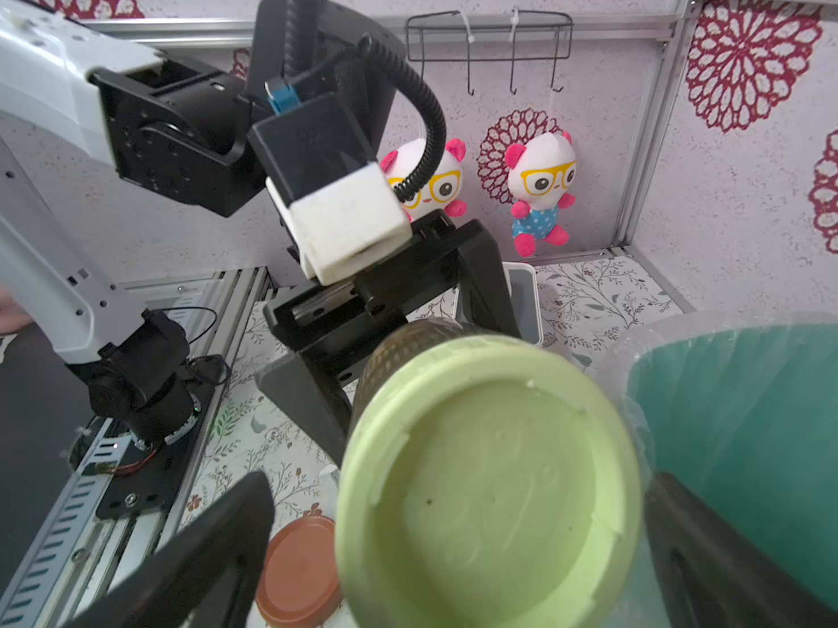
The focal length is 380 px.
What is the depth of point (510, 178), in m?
0.662
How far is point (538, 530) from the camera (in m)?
0.093
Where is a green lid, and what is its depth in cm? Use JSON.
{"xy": [489, 515], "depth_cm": 9.0}
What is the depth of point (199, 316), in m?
0.629
